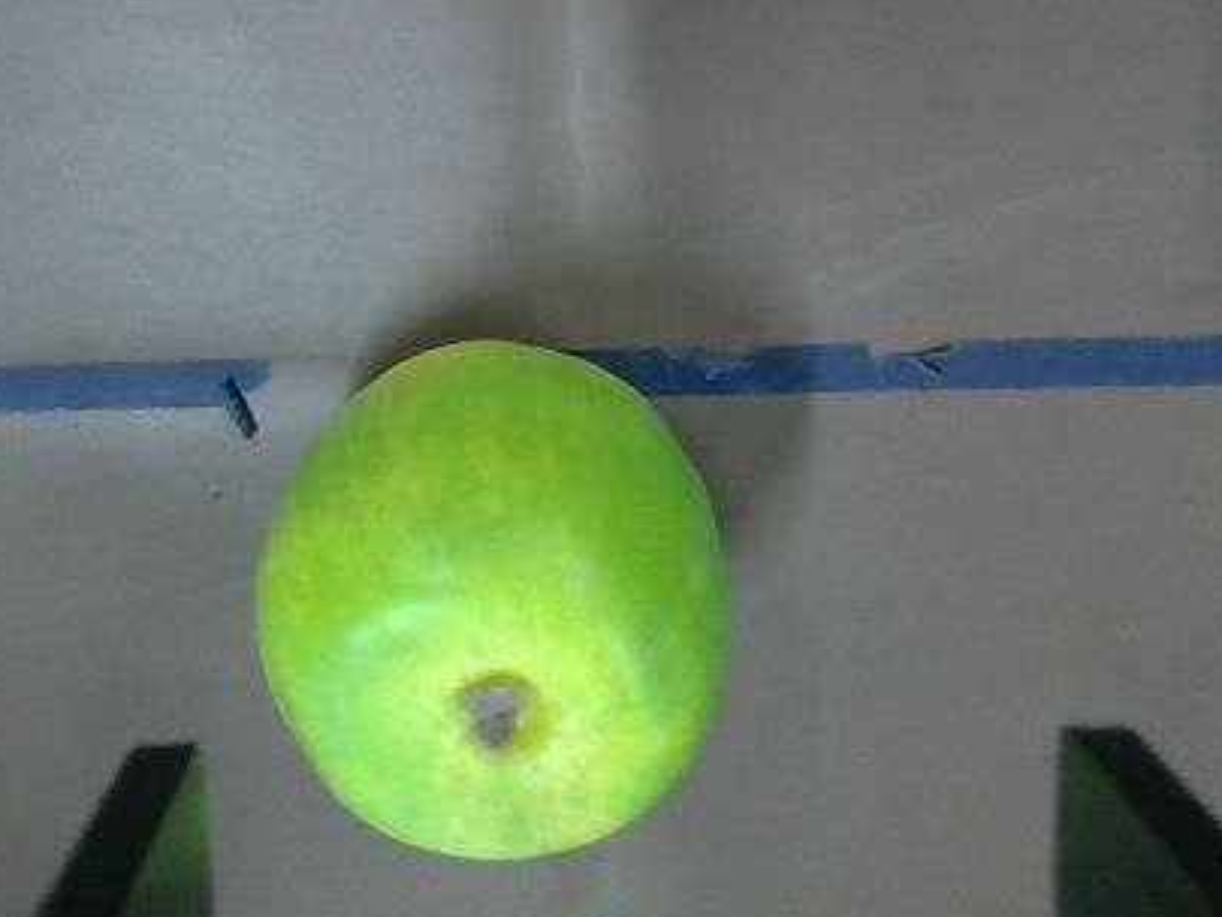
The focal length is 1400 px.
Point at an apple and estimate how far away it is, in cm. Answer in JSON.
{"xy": [496, 580], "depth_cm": 20.0}
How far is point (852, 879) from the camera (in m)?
0.299
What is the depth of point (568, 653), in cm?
20.1
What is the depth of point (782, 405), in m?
0.257
